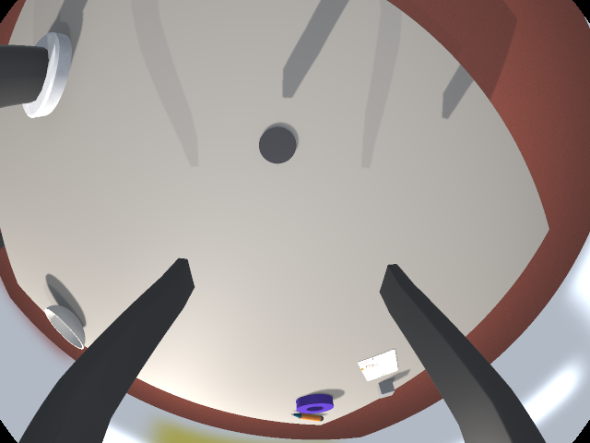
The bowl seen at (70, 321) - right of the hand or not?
no
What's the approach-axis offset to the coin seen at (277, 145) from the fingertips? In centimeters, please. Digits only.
5.8
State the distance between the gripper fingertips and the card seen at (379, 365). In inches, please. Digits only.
10.6
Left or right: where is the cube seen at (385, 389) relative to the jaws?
right
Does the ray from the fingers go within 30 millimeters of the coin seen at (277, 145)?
no
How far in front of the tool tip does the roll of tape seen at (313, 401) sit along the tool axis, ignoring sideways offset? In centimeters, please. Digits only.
5.3
